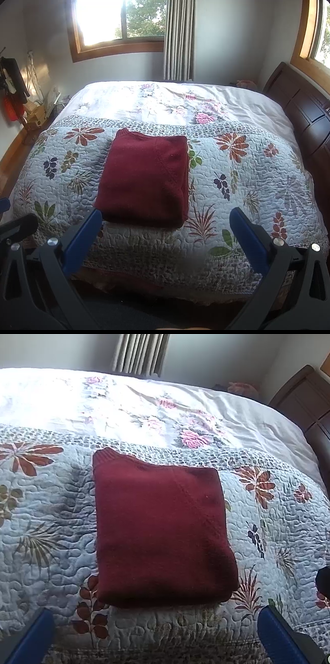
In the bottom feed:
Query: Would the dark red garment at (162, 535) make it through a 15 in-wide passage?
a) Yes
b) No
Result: a
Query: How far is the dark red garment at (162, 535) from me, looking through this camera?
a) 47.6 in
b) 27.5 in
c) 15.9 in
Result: c
